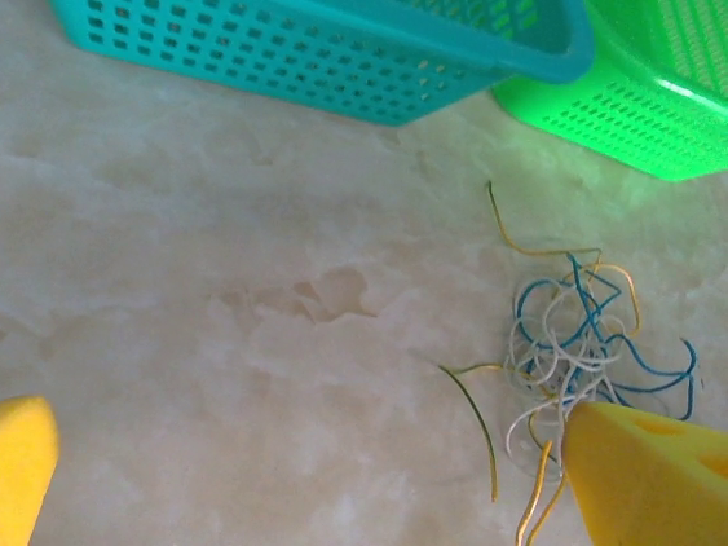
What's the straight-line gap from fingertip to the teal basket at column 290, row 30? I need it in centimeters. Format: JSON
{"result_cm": 16.4}
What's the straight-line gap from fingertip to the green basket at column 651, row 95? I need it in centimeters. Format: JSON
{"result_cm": 30.6}
